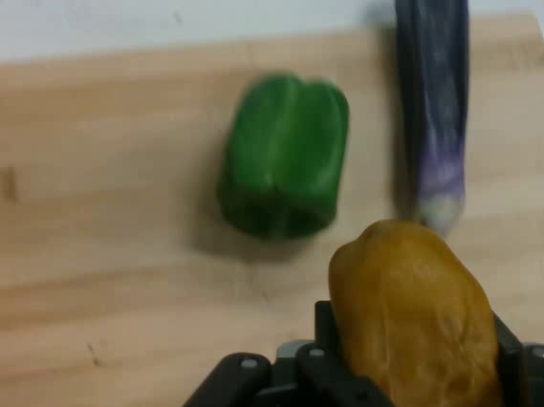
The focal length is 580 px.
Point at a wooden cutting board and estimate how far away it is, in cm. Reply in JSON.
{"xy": [130, 288], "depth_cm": 31.7}
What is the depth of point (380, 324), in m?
0.139
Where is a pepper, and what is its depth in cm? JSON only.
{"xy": [279, 182], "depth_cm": 28.7}
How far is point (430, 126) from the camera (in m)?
0.318
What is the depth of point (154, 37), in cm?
35.8
